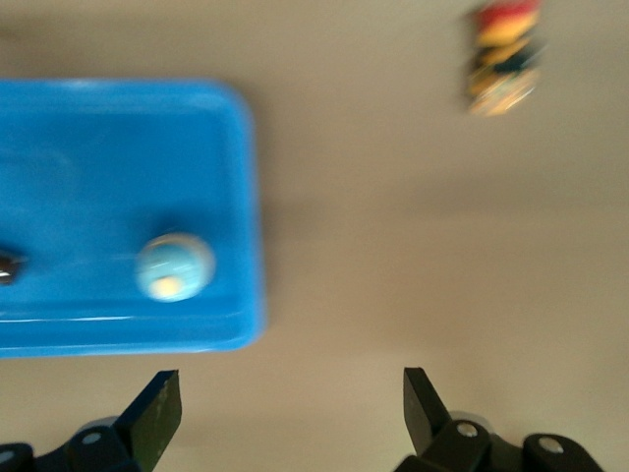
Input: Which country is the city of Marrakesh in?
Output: Marrakesh is in Morocco.
Input: How much reach is still needed along the approach axis to get level with the tray at (97, 147) in millimeters?
Output: 175 millimetres
Input: How much should the hand move in the plane at right angles to the fingers to point right at the tray at (97, 147) in millimeters?
Output: left by 175 millimetres, up by 117 millimetres
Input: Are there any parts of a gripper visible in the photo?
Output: Yes, two dark gripper fingers can be seen.
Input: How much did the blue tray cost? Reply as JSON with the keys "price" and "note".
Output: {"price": null, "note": "The photo can't show what the tray cost."}
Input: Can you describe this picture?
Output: A slightly blurry view from above shows a blue tray holding a round light-blue item and a small dark item, with a red, yellow and black object off to the side on a beige surface and two black gripper fingers in the foreground.
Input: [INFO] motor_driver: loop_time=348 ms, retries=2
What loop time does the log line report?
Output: The log line reports a loop time of 348 ms.
